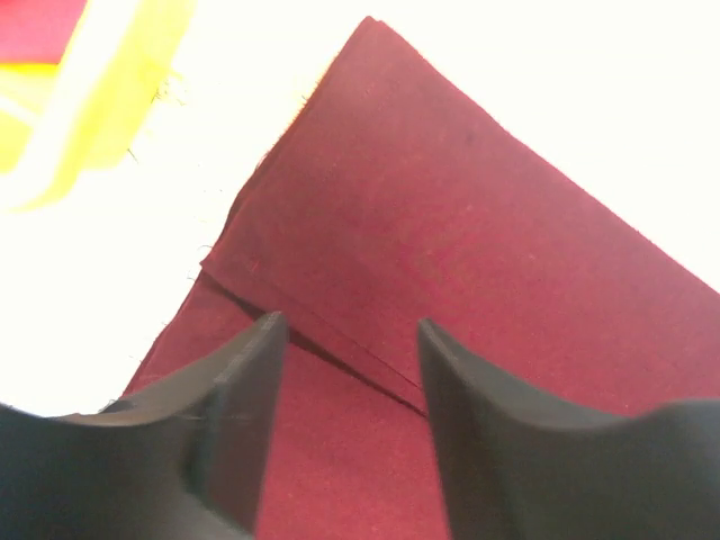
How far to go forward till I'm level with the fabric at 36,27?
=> 96 mm
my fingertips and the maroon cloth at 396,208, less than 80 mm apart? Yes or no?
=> yes
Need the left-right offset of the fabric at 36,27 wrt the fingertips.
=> 119 mm left
